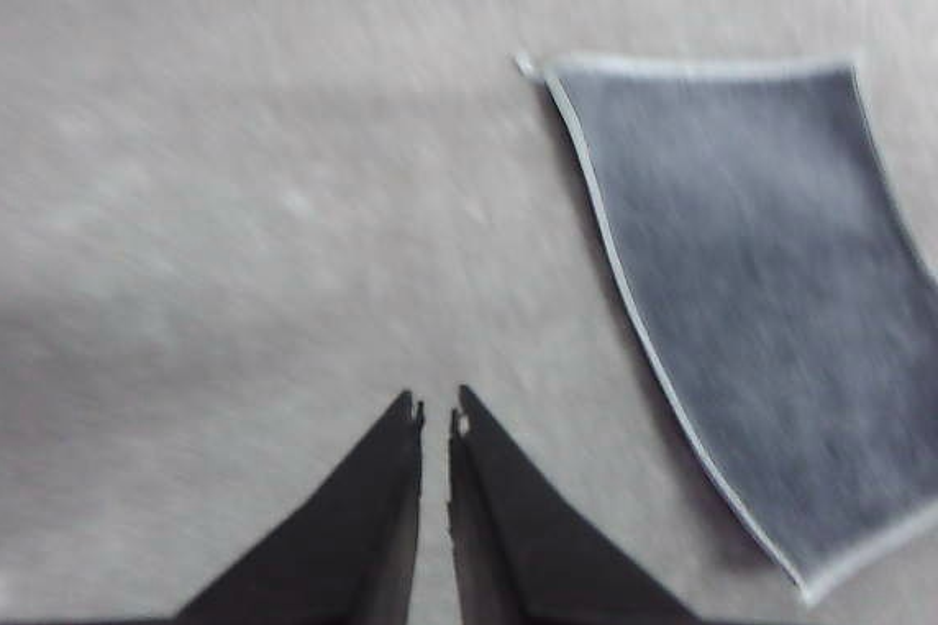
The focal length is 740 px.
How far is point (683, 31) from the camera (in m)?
0.425
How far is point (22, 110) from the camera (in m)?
0.243
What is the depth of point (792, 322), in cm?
36.4
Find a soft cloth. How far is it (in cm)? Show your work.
Pixel: (776, 284)
Edges: (692, 66), (878, 555)
Span in the image = √((878 - 692)² + (555 - 66)²) = 523 px
True span ≈ 25.4 cm
Depth = focal length · true span / span in the image = 740 · 25.4 / 523 = 35.9 cm
